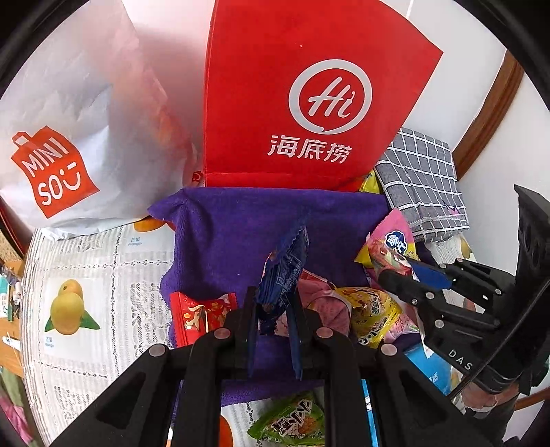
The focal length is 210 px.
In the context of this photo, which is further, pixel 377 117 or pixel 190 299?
pixel 377 117

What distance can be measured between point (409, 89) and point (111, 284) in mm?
381

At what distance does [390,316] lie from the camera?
0.189m

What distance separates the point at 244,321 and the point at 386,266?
0.407ft

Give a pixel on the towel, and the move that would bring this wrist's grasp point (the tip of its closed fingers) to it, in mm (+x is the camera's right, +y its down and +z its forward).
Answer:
(241, 233), offset (-34, -40, 107)

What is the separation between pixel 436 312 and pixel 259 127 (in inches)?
8.23

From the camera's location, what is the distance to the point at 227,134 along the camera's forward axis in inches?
6.98

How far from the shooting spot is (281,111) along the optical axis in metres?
0.165

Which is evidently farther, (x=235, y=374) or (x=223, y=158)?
(x=223, y=158)

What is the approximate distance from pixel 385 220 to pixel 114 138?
0.301 meters

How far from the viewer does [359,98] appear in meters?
0.157

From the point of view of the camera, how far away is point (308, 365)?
6.7cm

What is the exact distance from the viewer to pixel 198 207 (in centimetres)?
21.2

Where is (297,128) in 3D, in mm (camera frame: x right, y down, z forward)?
(25, -107, 185)

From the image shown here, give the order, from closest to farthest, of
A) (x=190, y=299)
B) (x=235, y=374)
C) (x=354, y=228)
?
(x=235, y=374), (x=190, y=299), (x=354, y=228)

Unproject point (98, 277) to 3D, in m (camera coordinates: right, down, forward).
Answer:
(-0.191, 0.043, 0.172)

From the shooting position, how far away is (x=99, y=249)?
18.8 centimetres

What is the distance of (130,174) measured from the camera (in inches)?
6.02

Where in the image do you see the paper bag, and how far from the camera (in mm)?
[303,96], 153 mm
